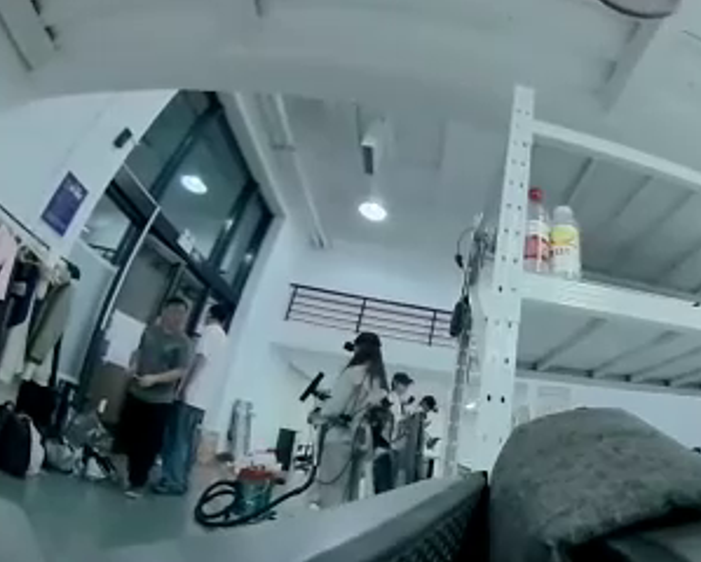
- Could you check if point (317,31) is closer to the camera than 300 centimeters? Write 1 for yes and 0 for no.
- 1
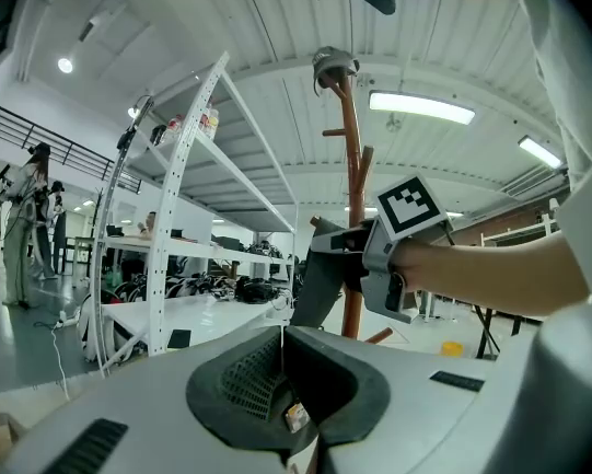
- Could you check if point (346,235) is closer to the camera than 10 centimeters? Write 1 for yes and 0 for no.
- 0
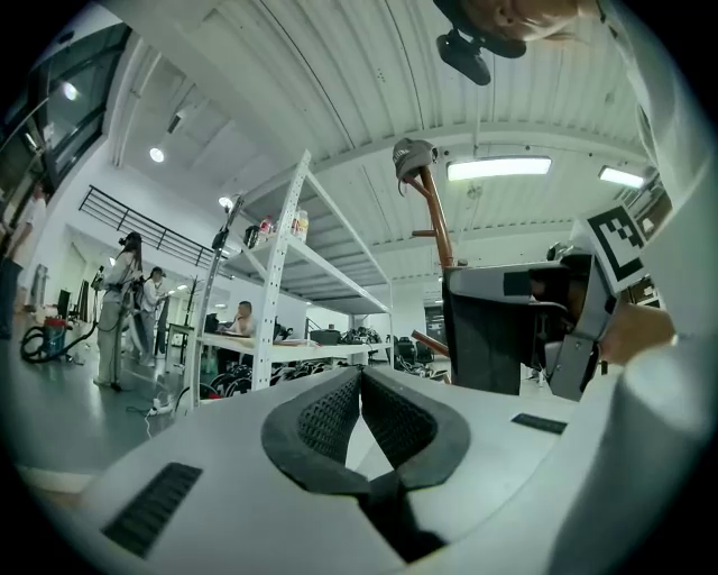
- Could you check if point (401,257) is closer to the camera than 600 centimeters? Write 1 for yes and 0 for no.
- 1
